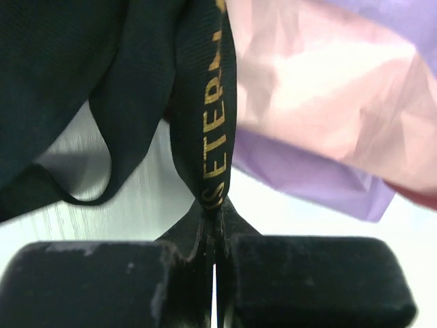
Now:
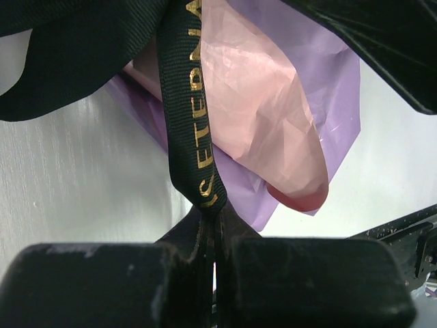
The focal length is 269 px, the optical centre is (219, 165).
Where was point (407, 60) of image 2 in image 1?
out of view
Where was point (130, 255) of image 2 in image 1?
on the gripper
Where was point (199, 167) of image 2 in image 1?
moved
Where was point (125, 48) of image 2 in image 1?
moved
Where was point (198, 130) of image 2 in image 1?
moved
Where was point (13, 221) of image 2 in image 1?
out of view
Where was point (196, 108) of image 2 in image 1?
moved
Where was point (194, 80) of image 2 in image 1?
moved
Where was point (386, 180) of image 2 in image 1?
out of view
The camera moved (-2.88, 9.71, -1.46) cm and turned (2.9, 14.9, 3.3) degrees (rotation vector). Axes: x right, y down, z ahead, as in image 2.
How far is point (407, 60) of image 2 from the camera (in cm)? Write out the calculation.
Same point in image 1: out of view, so can't triangulate
Depth by eye ≈ 9.6 cm
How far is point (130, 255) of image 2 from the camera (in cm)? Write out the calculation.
Same point in image 1: it moves with the camera, so can't triangulate
Depth by eye ≈ 3.3 cm
